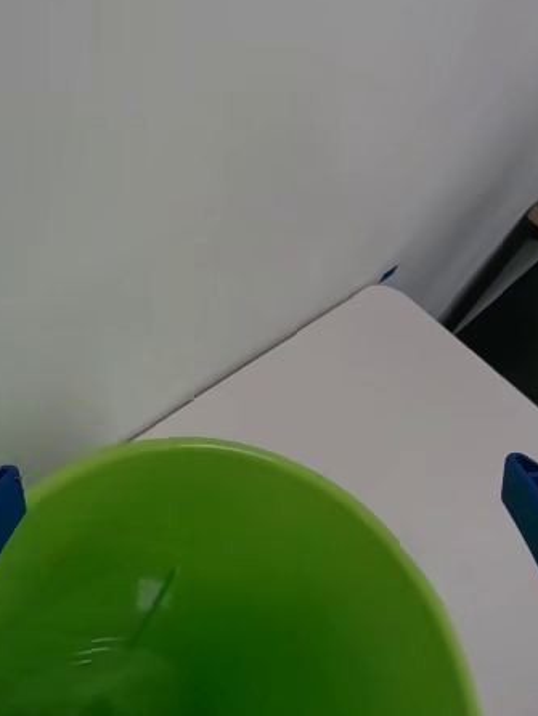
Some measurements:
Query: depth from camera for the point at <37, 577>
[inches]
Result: 8.9 in
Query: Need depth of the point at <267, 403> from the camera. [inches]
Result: 20.8 in
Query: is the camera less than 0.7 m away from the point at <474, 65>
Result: Yes
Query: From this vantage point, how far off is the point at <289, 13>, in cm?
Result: 25.3 cm
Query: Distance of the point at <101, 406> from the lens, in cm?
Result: 40.2 cm
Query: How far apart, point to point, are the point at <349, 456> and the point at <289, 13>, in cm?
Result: 35.6 cm
